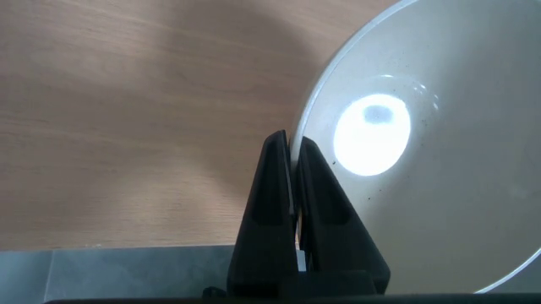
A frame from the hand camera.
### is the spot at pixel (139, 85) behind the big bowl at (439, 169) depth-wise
No.

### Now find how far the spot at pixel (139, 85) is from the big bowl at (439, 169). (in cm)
approx 17.7 centimeters

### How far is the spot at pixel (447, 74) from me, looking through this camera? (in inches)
It's 5.8 inches away.

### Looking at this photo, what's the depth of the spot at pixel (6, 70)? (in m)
0.119 meters from the camera.

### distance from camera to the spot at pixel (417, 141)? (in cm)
Close to 16.7 centimeters.

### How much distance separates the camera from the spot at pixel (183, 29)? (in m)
The depth is 0.156 meters.

